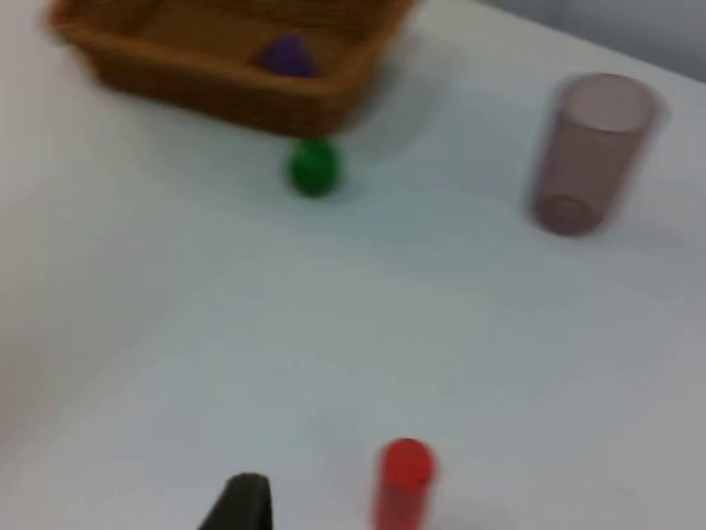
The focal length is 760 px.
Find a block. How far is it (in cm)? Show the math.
Position in the image: (284, 53)
Endpoints: (260, 55), (311, 55)
Apparent span = 311 - 260 = 51 px
True span ≈ 4.5 cm
Distance = focal length × true span / apparent span = 760 × 4.5 / 51 = 67.1 cm
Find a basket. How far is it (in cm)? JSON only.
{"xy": [220, 88], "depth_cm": 59.9}
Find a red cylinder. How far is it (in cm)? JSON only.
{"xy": [405, 489], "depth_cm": 36.2}
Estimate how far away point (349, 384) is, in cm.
47.6
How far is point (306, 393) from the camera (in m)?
0.472
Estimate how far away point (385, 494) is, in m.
0.372
